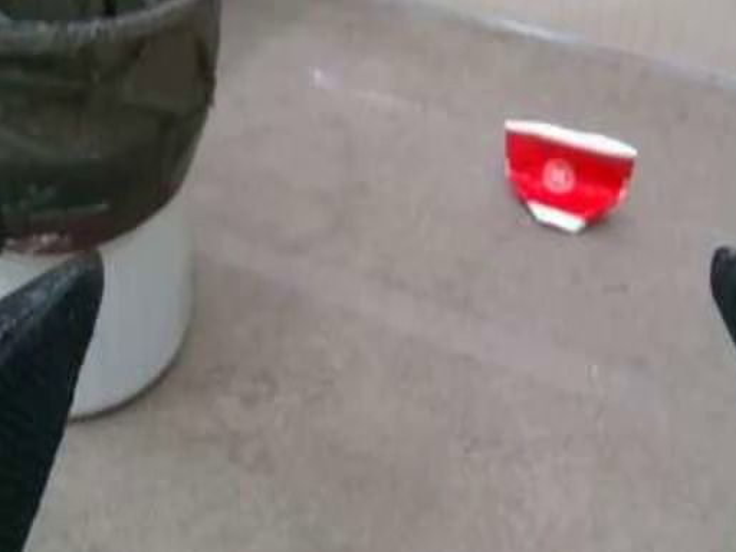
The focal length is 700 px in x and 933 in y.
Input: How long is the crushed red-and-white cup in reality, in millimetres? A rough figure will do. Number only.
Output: 137
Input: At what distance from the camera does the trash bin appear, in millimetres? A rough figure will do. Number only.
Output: 404
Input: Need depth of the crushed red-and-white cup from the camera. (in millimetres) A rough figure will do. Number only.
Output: 819
